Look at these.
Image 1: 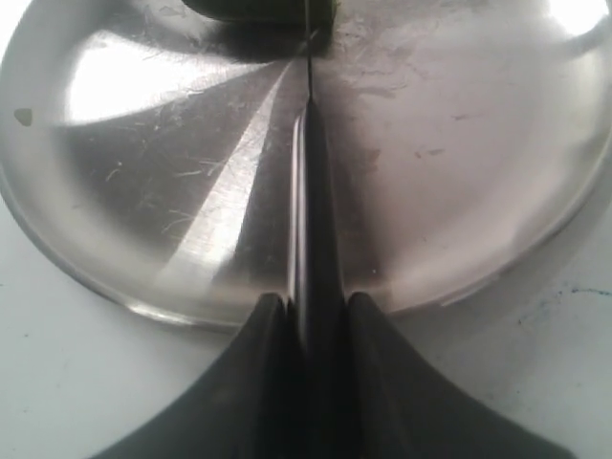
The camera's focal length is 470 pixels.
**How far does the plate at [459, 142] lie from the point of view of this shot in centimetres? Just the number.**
16.9

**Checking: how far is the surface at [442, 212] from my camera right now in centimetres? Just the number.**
15.7

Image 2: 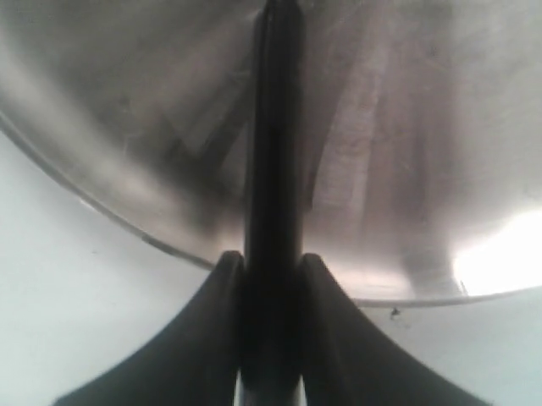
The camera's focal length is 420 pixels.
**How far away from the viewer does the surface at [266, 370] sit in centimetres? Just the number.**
10.3

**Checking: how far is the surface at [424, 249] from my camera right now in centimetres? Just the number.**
14.4

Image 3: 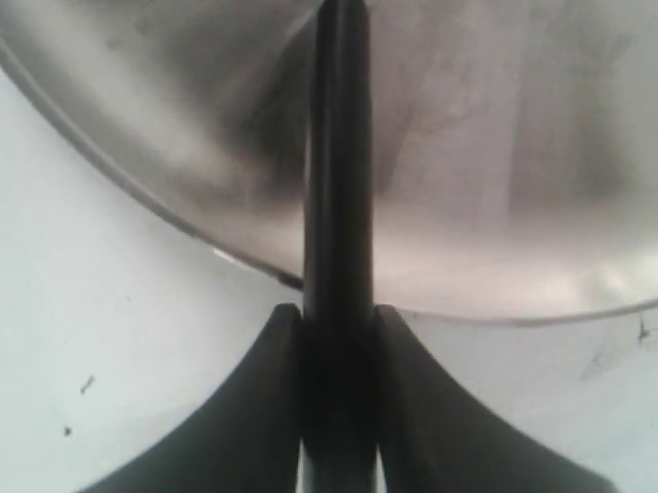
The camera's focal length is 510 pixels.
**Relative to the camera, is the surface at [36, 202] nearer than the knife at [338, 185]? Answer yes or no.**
No

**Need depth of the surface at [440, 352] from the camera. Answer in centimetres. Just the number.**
15.2

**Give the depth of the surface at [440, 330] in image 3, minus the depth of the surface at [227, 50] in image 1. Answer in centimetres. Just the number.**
-4.6

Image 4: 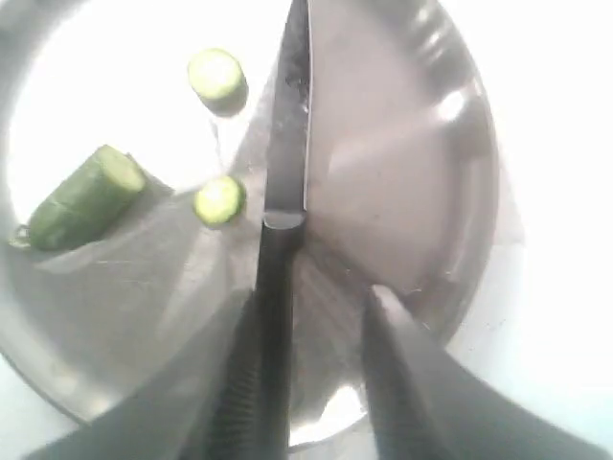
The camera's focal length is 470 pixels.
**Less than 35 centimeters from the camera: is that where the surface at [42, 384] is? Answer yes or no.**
Yes

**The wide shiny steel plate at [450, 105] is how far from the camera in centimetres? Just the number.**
23.0

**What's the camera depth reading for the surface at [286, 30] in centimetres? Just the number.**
23.0

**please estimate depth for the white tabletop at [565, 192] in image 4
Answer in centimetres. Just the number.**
22.8

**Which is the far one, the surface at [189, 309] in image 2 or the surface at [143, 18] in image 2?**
surface at [143, 18] in image 2

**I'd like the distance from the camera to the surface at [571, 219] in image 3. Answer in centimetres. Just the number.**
13.5

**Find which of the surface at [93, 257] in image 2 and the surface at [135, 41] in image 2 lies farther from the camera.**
surface at [93, 257] in image 2

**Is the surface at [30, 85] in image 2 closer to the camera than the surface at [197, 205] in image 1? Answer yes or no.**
Yes

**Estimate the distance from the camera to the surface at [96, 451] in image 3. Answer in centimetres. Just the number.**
15.8

